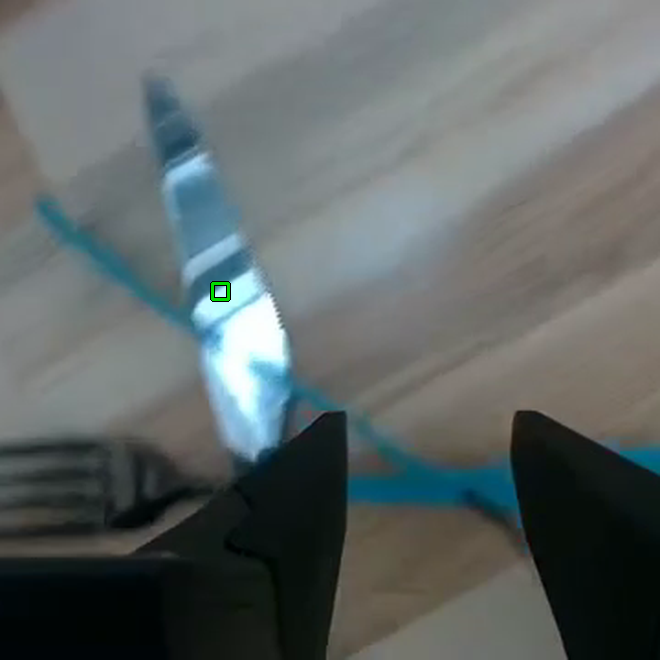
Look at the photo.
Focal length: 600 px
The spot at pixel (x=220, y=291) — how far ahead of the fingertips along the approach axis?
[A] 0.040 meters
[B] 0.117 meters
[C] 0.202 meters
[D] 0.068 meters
A

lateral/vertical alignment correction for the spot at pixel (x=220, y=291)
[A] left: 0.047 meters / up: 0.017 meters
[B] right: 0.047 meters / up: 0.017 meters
A

